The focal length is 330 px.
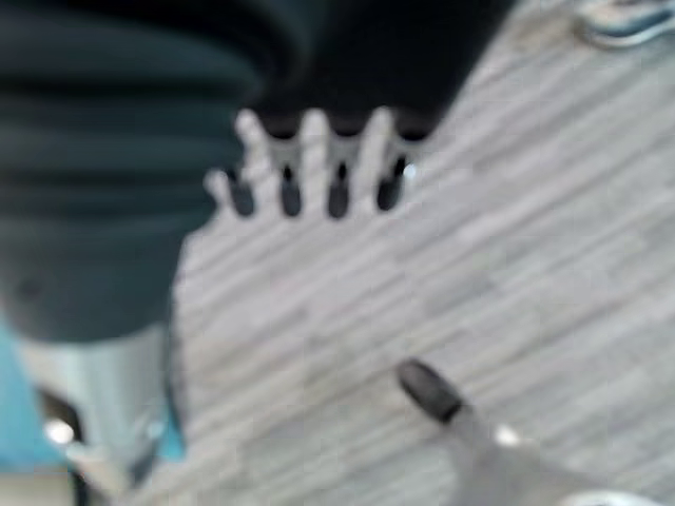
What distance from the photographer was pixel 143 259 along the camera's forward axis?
0.081 metres

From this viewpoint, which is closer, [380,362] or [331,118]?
[331,118]

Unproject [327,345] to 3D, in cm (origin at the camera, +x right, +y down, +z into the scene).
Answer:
(1.1, 14.6, 63.4)

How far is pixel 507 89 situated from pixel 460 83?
73.6cm

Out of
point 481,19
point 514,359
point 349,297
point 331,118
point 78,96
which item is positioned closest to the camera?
point 78,96

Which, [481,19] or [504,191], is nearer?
[481,19]

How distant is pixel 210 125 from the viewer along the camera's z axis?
0.068m

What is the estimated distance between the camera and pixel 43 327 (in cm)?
10.7

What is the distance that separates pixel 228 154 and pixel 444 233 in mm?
605

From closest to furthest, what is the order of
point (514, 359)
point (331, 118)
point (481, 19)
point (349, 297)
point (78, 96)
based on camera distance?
1. point (78, 96)
2. point (481, 19)
3. point (331, 118)
4. point (514, 359)
5. point (349, 297)

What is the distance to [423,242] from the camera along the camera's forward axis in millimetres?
632

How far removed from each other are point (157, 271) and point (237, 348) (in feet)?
2.110

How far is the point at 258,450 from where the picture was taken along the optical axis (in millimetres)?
629

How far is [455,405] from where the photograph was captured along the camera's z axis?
52.4 centimetres

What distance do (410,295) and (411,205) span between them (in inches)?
7.21

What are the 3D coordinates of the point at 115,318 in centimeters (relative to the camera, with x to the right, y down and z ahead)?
(-5.7, 1.4, 9.3)

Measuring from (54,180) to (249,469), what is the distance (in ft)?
2.285

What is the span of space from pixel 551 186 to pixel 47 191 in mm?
707

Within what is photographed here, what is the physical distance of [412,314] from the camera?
0.604 meters

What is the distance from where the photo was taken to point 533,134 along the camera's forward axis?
0.622 metres

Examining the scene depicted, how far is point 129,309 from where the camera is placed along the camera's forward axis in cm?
9.3

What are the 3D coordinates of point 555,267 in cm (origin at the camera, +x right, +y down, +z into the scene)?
(38.7, -0.3, 55.4)

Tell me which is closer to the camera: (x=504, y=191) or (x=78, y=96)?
(x=78, y=96)
